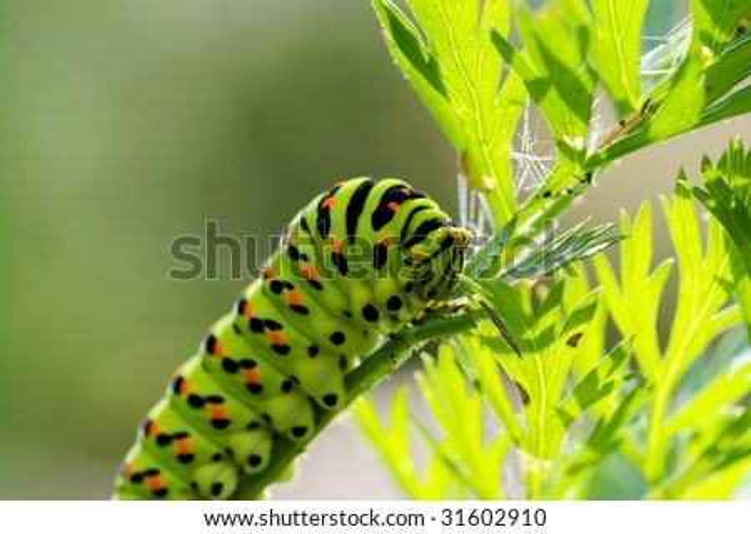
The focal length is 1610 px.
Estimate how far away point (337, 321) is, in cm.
16.1
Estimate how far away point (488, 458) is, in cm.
14.2
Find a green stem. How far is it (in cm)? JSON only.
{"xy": [354, 391], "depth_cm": 13.3}
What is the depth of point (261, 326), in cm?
16.6
